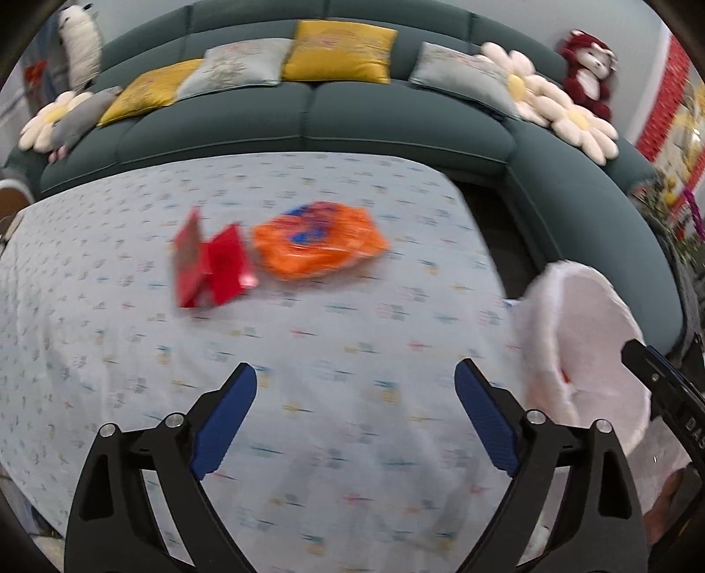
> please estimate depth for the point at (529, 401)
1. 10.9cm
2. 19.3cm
2. 19.3cm
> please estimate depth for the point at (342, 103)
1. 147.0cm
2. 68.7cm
2. 68.7cm
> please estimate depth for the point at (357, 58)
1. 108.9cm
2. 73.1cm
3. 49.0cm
2. 73.1cm
